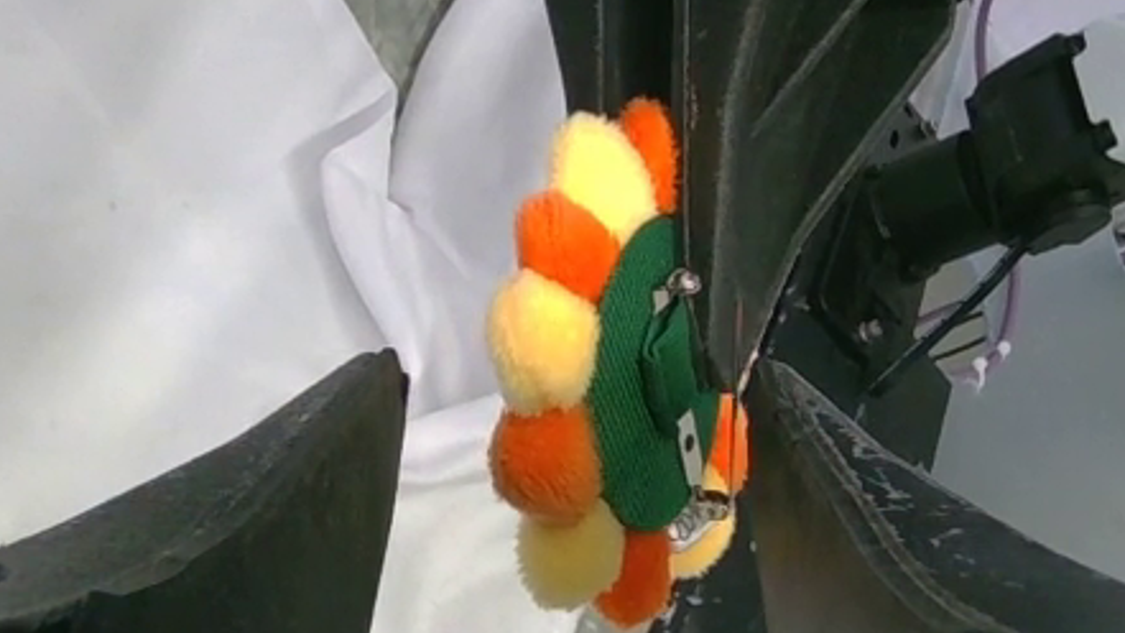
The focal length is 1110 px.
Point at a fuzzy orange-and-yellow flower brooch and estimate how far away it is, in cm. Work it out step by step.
Pixel: (616, 437)
Edges: (551, 174), (658, 610)
Span in the image = sqrt((658 - 551)^2 + (610 - 174)^2) = 449 px
True span: about 6.0 cm
Depth = focal length * true span / span in the image = 1110 * 6.0 / 449 = 14.8 cm
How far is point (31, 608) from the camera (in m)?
0.065
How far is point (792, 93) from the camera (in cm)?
16.3
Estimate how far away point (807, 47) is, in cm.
16.3
